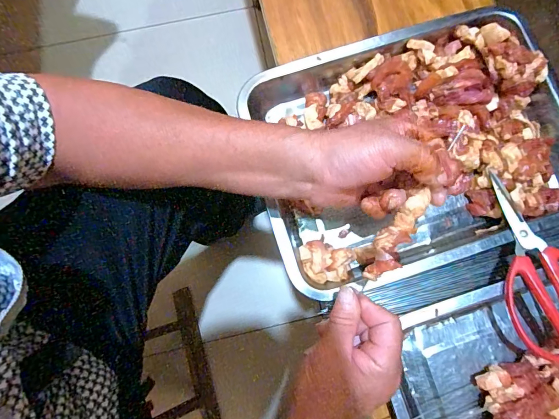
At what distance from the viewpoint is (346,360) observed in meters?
0.253

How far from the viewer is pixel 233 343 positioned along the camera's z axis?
2.553ft

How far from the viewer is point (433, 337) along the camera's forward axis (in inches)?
14.05

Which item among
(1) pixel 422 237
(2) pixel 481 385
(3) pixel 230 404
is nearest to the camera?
(2) pixel 481 385

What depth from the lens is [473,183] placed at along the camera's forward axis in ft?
1.215

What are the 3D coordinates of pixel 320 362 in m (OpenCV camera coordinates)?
(0.032, 0.116, 0.259)

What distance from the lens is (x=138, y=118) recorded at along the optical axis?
0.902ft

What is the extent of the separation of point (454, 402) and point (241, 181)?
1.016 feet

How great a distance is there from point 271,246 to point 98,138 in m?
0.564

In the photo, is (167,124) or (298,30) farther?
(298,30)

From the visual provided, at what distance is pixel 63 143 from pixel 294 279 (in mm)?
227

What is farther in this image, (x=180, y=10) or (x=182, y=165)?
(x=180, y=10)

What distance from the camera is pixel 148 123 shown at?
0.901 feet

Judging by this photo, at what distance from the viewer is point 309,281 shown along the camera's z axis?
360mm

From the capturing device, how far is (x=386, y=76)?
0.398 meters

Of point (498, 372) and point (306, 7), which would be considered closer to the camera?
point (498, 372)

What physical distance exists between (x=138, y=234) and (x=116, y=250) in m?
0.032

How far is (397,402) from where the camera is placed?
32.1 cm

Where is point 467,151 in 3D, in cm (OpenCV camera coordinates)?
(20.8, -6.4, 36.5)

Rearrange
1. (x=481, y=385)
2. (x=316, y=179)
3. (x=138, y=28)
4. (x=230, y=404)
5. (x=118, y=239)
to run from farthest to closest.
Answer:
(x=138, y=28)
(x=230, y=404)
(x=118, y=239)
(x=481, y=385)
(x=316, y=179)

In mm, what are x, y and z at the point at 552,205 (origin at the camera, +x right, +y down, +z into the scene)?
(294, -4, 347)

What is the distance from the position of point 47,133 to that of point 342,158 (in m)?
0.219

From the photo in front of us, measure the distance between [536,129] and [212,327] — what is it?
2.275 feet
